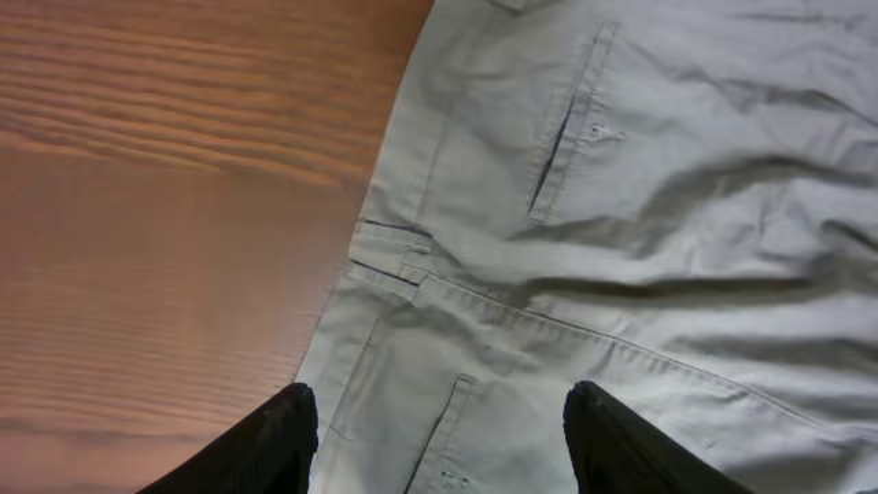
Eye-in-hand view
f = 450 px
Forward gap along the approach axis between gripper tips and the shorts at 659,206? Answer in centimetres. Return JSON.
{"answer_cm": 21.9}

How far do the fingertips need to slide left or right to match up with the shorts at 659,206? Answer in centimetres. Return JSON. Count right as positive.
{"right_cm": 15.1}

